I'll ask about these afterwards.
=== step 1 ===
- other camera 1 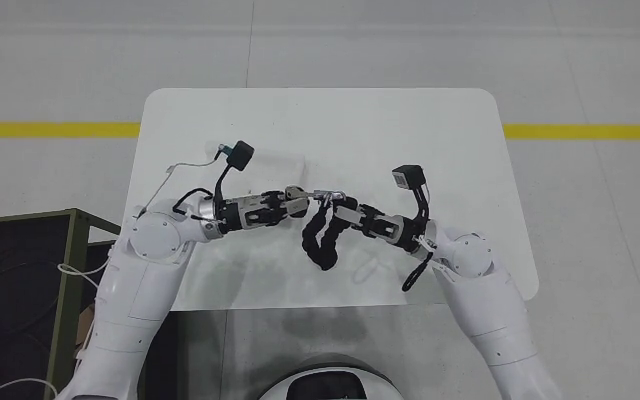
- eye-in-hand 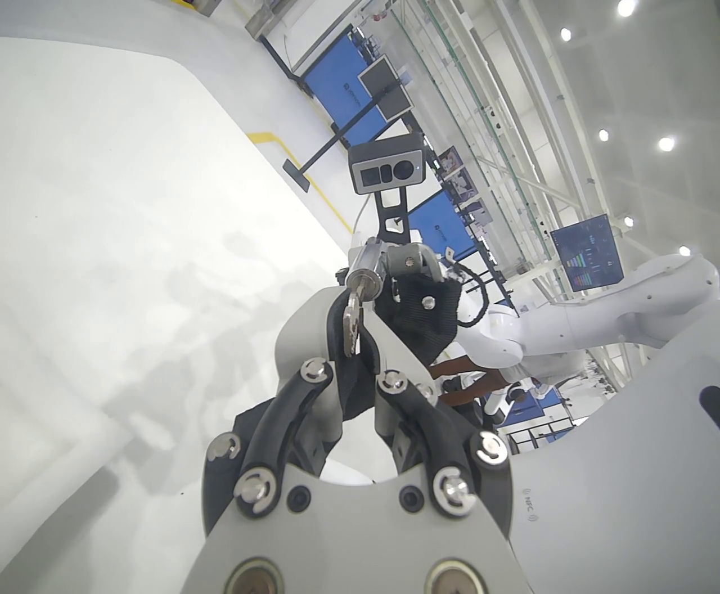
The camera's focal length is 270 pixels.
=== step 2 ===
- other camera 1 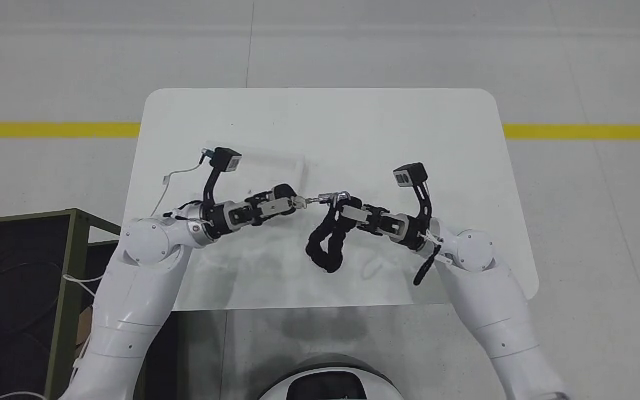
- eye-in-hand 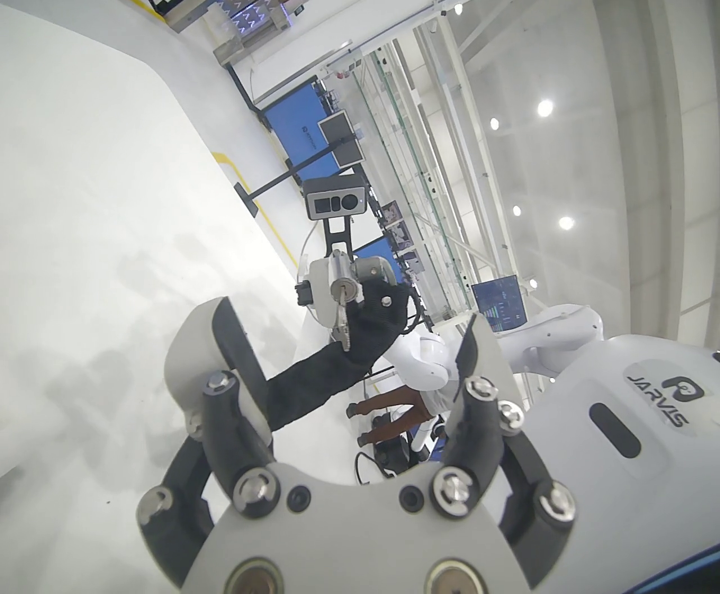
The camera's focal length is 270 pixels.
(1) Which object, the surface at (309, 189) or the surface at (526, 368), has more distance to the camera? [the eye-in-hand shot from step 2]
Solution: the surface at (526, 368)
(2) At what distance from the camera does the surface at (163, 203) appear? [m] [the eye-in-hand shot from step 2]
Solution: 0.365 meters
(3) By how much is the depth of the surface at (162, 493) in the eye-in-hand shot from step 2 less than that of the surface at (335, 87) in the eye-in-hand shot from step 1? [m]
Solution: 3.373 meters
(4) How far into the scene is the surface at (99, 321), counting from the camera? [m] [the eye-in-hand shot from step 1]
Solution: 0.213 meters
